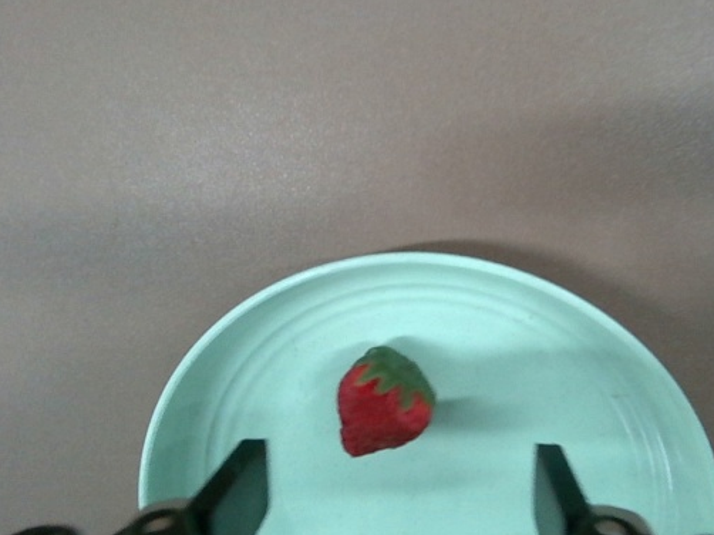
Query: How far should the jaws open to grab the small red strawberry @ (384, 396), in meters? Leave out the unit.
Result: 0.031
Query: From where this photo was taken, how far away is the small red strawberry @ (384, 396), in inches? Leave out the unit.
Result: 7.0
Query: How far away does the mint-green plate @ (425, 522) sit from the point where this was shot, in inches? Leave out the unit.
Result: 8.1
